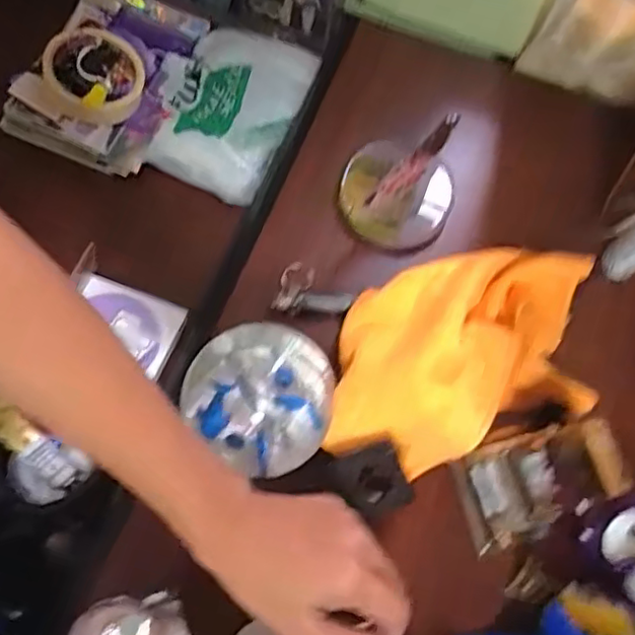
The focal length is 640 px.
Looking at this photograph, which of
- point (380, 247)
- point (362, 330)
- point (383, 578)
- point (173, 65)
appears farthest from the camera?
point (173, 65)

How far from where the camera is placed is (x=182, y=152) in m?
0.604

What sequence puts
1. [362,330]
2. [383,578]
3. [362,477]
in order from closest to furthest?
[383,578], [362,477], [362,330]

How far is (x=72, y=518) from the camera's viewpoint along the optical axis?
61.3cm

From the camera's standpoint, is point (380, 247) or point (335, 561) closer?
point (335, 561)

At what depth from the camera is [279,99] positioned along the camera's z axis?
0.615 meters

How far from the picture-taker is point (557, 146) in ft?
2.198

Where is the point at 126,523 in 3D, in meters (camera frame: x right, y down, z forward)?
(-0.187, 0.202, 0.624)

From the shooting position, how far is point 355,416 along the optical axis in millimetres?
432

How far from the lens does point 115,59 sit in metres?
0.615

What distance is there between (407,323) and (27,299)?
0.264 metres

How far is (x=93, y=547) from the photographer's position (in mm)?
614

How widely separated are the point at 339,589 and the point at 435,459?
0.141 m

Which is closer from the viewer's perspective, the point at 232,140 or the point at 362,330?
the point at 362,330

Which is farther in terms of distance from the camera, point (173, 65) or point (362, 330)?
point (173, 65)

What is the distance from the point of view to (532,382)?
486 mm

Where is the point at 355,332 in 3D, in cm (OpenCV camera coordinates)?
(2.8, 1.1, 47.9)

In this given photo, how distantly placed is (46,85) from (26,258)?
0.356 meters

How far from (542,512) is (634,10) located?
1.276 feet

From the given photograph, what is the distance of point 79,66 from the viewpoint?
22.81 inches

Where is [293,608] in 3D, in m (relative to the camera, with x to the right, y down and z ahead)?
(-0.013, 0.156, 0.346)

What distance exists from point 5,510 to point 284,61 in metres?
0.511

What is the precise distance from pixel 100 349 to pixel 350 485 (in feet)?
0.604
